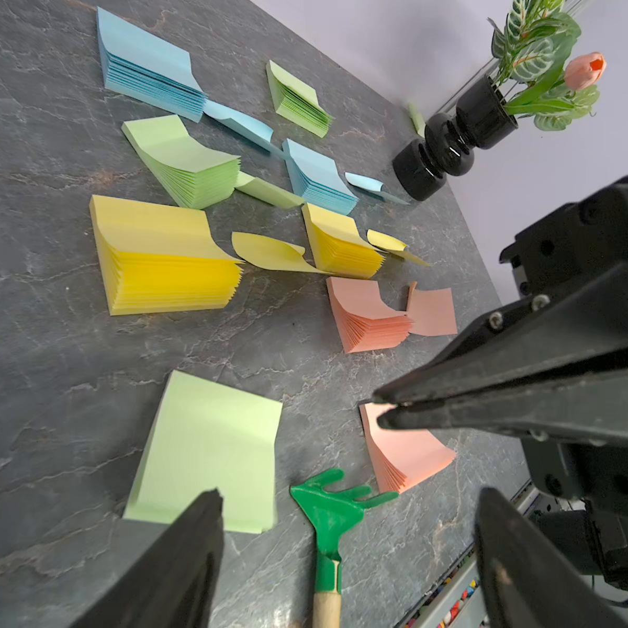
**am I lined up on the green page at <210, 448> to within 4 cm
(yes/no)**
no

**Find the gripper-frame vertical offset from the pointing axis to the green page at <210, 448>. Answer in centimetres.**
You'd move 7.5 cm down.

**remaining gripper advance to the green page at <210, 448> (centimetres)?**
9.0 cm along the approach axis.

